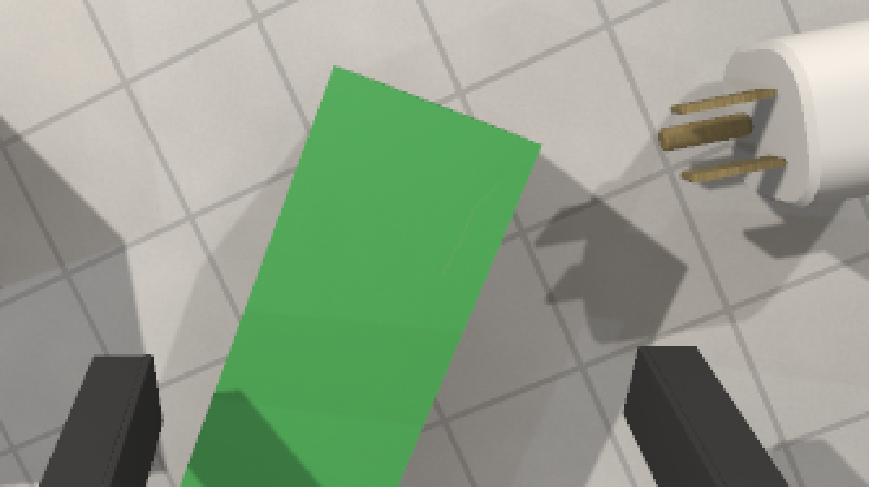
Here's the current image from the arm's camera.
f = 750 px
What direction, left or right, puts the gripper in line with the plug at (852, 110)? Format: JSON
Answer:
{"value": "right"}
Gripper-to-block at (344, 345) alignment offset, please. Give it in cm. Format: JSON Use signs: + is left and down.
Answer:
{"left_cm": 0.9, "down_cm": -0.2}
